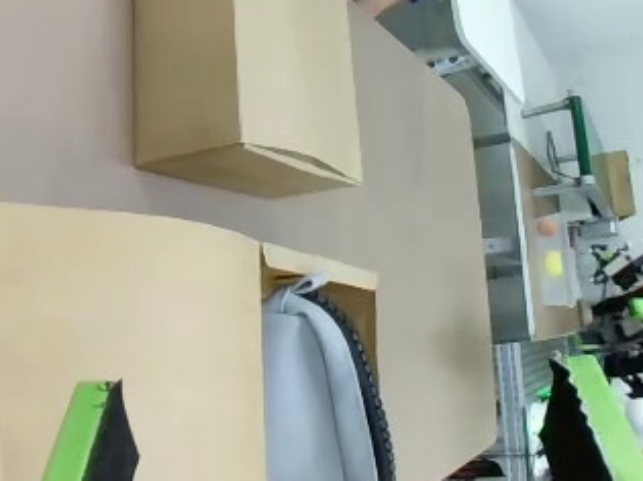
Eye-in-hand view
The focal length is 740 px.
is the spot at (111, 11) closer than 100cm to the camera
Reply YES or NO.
YES
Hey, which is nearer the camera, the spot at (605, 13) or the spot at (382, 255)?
the spot at (382, 255)
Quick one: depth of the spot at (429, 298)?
95cm
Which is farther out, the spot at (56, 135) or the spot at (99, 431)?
the spot at (56, 135)
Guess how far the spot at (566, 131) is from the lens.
234cm
